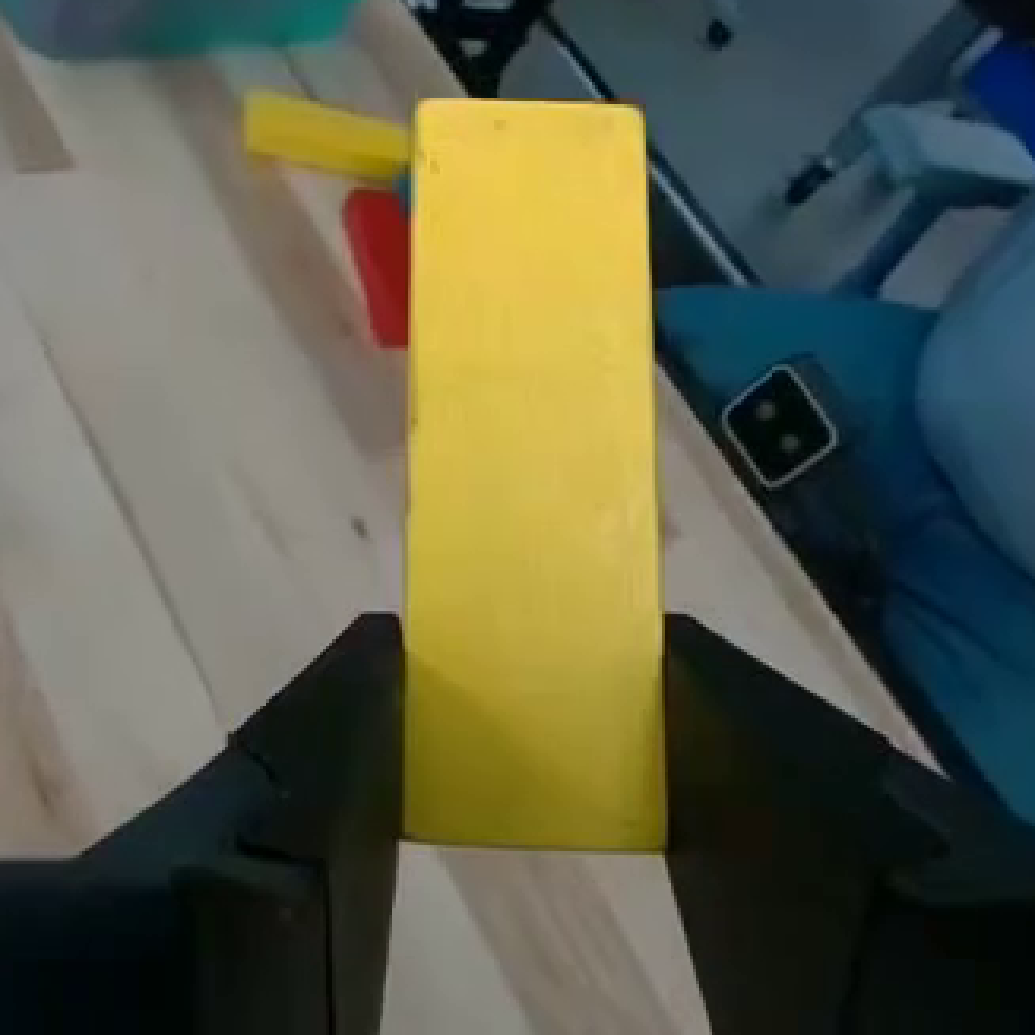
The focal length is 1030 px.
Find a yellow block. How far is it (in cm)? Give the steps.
Pixel: (533, 596)
Edges: (534, 106), (534, 846)
Size in the image = 846 - 106 = 740 px
Actual size: about 7.7 cm
Depth = focal length * actual size / size in the image = 1030 * 7.7 / 740 = 10.7 cm
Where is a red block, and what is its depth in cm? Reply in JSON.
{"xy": [371, 213], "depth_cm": 43.8}
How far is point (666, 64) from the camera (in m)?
2.594
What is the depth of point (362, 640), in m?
0.094
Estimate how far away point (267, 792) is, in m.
0.065
